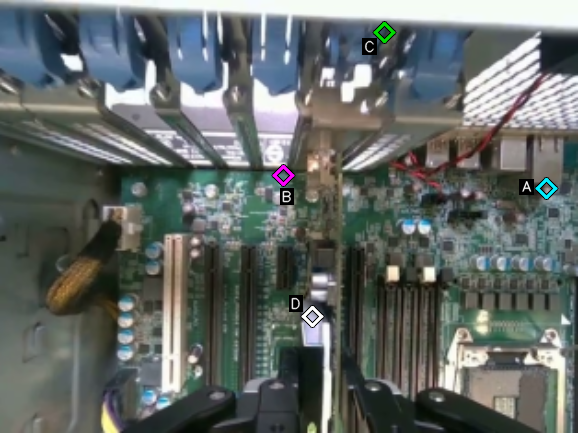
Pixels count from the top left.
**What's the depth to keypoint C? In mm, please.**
Roughly 84 millimetres.

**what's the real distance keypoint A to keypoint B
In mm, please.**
Roughly 154 millimetres.

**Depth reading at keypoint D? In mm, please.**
Roughly 137 millimetres.

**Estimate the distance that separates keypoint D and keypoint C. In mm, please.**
Roughly 99 millimetres.

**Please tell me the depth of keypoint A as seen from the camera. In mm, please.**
Roughly 205 millimetres.

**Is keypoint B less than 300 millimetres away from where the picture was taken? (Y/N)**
Y.

